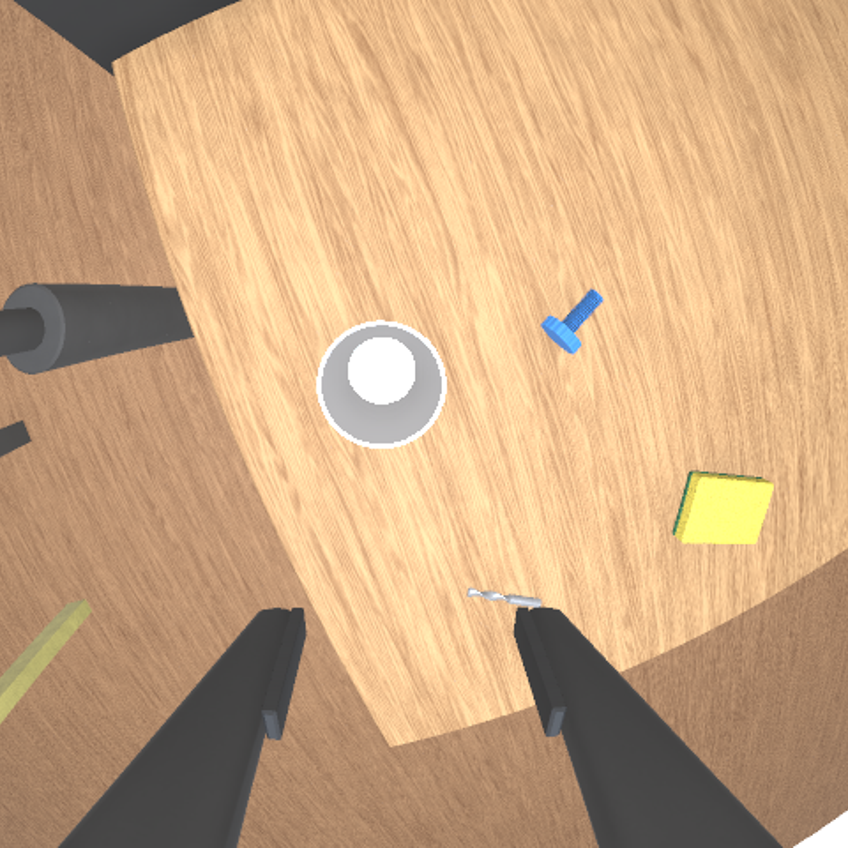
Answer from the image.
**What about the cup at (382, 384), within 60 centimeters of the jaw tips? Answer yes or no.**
yes

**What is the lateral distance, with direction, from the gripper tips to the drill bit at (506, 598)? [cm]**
10.8 centimeters to the right

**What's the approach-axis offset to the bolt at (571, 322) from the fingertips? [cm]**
34.8 centimeters

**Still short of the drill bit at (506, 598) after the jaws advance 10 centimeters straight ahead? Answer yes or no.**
yes

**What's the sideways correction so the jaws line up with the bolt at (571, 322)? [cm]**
14.7 centimeters to the right

